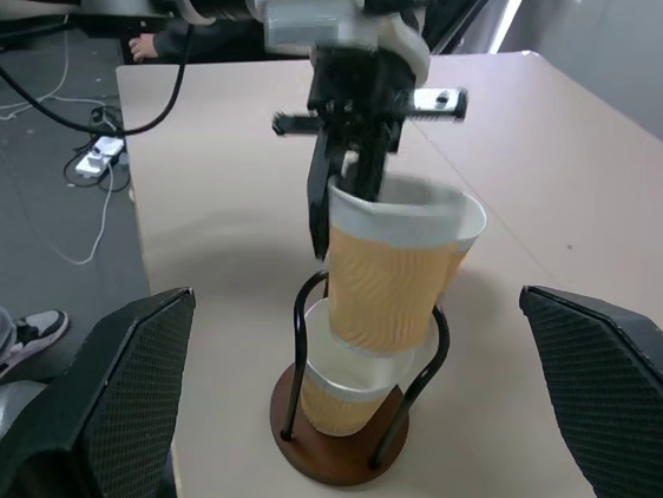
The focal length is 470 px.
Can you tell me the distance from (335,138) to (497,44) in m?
1.358

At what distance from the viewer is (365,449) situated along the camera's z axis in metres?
0.332

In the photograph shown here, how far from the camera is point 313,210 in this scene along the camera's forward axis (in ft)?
0.846

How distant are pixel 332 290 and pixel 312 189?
5.7cm

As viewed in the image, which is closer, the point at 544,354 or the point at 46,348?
the point at 544,354

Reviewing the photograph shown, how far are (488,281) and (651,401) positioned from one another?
0.431 m

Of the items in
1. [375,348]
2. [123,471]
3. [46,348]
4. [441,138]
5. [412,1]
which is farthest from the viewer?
[46,348]

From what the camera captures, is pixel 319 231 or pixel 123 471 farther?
pixel 319 231

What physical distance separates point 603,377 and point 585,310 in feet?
0.039

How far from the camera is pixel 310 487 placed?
0.315 meters

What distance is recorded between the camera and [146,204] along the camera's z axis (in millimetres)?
486

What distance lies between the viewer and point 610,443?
75 mm

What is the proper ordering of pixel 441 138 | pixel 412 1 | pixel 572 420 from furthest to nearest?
pixel 441 138
pixel 412 1
pixel 572 420

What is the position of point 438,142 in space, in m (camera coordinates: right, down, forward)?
(0.149, -0.150, 0.663)

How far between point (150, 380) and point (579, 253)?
0.557 m

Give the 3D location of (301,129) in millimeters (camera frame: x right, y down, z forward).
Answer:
(-18, -72, 280)

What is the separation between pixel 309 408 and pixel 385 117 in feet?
0.644

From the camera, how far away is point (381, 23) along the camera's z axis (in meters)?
0.197

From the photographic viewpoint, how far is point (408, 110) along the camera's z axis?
0.237 meters

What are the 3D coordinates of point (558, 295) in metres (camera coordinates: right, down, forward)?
(0.045, 0.009, 0.094)

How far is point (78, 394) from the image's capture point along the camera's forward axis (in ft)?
0.198

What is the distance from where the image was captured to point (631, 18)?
39.99 inches

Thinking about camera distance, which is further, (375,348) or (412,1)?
(375,348)
